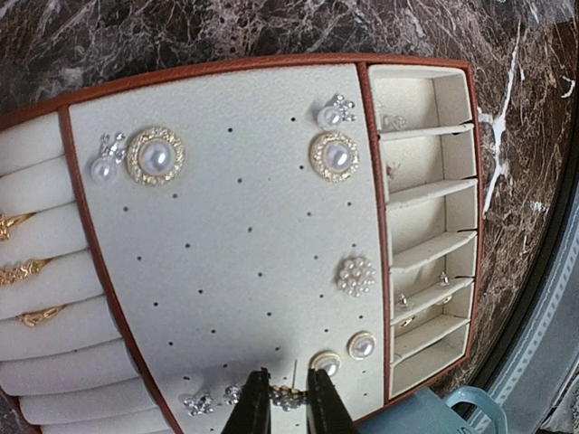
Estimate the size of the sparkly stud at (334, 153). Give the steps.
Physical span ≈ 1.5 cm
Opposite edges: (334, 132), (334, 182)
Span in pixels = 182 - 132 = 50 px
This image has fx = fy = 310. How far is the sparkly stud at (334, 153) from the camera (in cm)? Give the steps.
Distance = focal length * physical span / span in pixels = 310 * 1.5 / 50 = 9.3 cm
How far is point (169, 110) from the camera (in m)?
0.076
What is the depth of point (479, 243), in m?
0.126
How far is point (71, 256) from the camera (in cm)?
7.4
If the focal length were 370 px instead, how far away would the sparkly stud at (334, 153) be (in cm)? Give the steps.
Distance = focal length * physical span / span in pixels = 370 * 1.5 / 50 = 11.1 cm
